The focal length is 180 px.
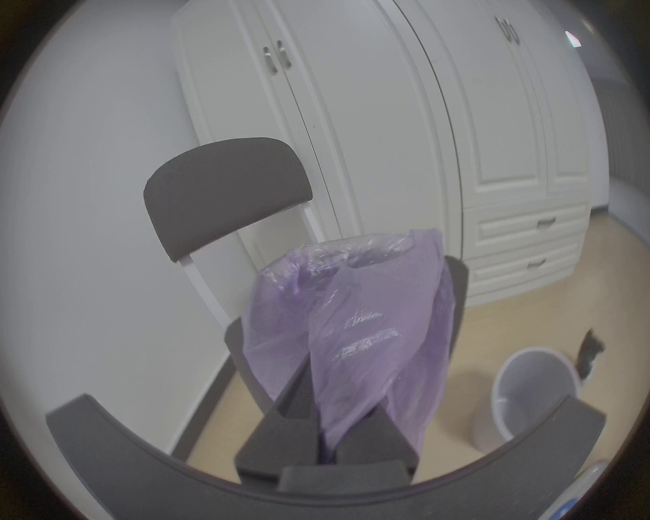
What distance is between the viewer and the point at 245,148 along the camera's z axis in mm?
346

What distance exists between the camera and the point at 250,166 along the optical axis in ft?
1.160

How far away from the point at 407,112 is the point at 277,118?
37.1 centimetres

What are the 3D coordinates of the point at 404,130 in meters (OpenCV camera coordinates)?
(0.217, -0.354, 0.383)

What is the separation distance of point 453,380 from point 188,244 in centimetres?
80.5

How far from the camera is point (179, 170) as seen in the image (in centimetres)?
25.8

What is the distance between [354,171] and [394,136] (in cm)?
15.0

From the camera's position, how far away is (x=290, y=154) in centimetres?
42.5

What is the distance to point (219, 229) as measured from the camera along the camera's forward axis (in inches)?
12.73

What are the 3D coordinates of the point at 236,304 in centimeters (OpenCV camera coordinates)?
(-45.9, 22.7, 83.6)

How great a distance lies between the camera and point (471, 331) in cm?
52.9

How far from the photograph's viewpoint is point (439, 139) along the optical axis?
37.0 cm

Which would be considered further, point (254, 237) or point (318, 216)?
point (254, 237)

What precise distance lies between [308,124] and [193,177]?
34.4 centimetres

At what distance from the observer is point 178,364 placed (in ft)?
1.567

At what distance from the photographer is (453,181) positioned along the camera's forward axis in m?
0.417

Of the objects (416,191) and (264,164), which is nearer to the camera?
(264,164)

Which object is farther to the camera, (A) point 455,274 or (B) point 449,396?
(B) point 449,396

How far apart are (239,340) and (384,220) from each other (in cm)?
49.8

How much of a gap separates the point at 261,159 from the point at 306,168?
15.9 centimetres

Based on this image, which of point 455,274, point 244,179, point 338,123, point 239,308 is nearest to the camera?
point 455,274

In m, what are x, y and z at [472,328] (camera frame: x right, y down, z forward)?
(0.585, 0.267, 0.539)

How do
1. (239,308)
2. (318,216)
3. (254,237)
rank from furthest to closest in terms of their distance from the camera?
(239,308) → (254,237) → (318,216)
